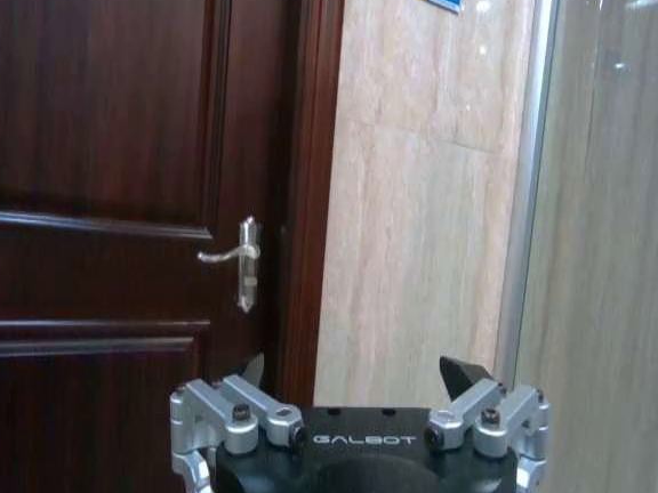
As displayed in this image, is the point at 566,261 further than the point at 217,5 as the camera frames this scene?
Yes

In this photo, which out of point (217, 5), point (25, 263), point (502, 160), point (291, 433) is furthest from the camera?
point (502, 160)

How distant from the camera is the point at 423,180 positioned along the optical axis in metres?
0.755

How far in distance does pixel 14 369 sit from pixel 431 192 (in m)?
0.763

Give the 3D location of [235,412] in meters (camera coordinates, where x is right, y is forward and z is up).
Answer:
(-0.032, 0.132, -0.044)

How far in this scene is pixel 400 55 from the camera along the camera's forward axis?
71.6 centimetres

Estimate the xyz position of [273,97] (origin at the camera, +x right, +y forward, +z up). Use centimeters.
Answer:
(-10.3, 70.8, 21.2)

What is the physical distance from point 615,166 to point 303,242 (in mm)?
813

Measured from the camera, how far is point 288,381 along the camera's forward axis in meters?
0.668

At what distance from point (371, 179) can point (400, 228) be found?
0.317 feet

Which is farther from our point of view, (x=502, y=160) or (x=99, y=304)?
(x=502, y=160)

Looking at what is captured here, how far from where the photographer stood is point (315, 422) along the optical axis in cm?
13.5

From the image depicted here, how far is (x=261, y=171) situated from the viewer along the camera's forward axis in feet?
2.339

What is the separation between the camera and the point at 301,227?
654 millimetres

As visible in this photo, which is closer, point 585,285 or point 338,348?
point 338,348

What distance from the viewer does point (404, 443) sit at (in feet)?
0.412

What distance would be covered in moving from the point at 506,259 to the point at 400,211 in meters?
0.302

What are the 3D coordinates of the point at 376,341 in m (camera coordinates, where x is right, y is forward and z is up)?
(0.096, 0.737, -0.141)

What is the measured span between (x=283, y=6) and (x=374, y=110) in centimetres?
22.3

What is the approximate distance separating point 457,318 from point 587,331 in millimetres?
381

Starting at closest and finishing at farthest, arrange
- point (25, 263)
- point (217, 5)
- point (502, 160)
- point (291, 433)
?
point (291, 433), point (25, 263), point (217, 5), point (502, 160)

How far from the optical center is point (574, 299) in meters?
0.897

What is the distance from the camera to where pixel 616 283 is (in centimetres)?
92.8
